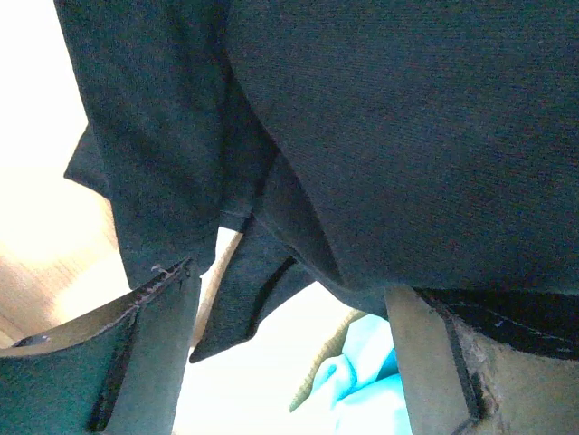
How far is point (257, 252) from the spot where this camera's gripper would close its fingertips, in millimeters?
55

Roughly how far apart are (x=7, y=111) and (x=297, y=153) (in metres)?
0.11

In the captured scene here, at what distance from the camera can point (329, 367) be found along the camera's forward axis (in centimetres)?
22.9

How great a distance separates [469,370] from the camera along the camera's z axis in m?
0.08

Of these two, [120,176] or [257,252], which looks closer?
[120,176]

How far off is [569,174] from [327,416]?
0.19m

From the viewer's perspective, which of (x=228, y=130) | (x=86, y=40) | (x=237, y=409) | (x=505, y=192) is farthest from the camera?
(x=237, y=409)

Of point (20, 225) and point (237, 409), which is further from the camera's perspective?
point (237, 409)

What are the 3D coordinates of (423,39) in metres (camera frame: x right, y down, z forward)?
(0.029, -0.038, 0.083)

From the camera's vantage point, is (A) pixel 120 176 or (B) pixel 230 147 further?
(B) pixel 230 147

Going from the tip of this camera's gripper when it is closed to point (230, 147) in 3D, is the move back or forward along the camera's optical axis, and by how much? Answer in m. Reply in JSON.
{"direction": "forward", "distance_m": 0.039}

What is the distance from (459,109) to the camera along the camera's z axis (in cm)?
7.8

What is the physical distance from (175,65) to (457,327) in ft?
0.46

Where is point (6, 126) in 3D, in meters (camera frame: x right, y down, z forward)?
(-0.105, -0.034, 0.144)

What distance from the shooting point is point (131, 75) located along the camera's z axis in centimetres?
14.9

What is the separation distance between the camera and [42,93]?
149 mm

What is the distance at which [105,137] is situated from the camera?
0.14 m

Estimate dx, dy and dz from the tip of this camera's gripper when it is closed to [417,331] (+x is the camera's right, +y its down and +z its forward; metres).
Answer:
(0.036, 0.013, -0.037)

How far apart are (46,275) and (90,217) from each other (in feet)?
0.09

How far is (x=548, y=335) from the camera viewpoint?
8.1 cm

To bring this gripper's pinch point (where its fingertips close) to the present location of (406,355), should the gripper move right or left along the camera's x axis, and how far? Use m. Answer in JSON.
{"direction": "right", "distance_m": 0.036}

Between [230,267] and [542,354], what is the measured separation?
0.15 m

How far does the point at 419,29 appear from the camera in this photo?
0.08 metres

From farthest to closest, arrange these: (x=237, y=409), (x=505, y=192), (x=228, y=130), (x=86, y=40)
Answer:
(x=237, y=409) > (x=228, y=130) > (x=86, y=40) > (x=505, y=192)

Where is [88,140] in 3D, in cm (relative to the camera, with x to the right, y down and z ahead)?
(-7.9, -3.0, 15.2)

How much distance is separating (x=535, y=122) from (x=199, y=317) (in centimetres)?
16.9

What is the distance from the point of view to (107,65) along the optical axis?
0.14 m
